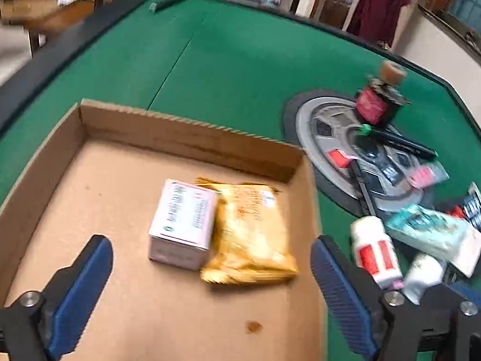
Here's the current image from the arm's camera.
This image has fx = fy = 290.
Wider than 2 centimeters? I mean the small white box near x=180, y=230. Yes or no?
Yes.
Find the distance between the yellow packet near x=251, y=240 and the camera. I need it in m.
0.179 meters.
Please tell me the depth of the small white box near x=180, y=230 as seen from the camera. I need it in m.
0.164 meters.
